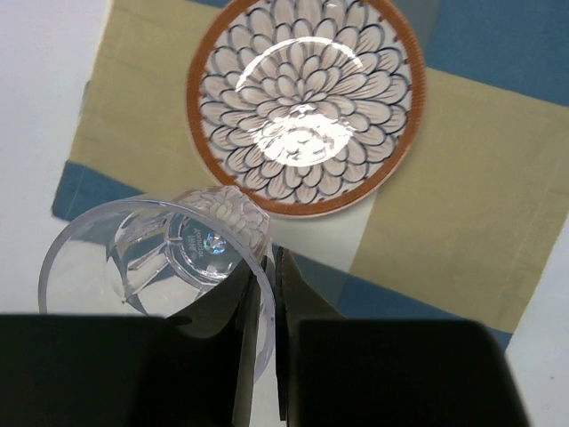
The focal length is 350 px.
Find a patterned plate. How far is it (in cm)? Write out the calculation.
Location: (307, 88)
Endpoints: (188, 108), (421, 108)
Apparent size = 421 - 188 = 233 px
Real size ≈ 20.2 cm
Depth = focal length · real size / apparent size = 350 · 20.2 / 233 = 30.3 cm
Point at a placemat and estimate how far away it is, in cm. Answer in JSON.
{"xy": [457, 233], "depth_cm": 30.4}
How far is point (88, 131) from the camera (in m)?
0.37
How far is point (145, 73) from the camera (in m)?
0.35
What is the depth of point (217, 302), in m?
0.09
